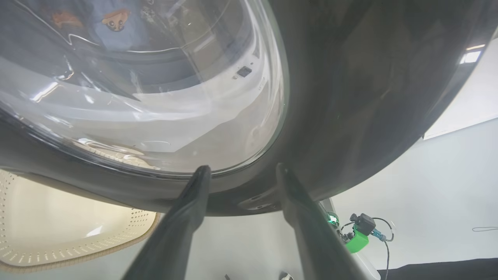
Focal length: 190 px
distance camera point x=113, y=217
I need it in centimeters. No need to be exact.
50
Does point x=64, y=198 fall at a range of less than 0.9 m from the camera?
yes
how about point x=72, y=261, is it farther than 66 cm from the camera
no
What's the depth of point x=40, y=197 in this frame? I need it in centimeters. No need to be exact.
41
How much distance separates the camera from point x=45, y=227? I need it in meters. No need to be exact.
0.40
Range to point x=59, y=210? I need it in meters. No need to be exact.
0.43
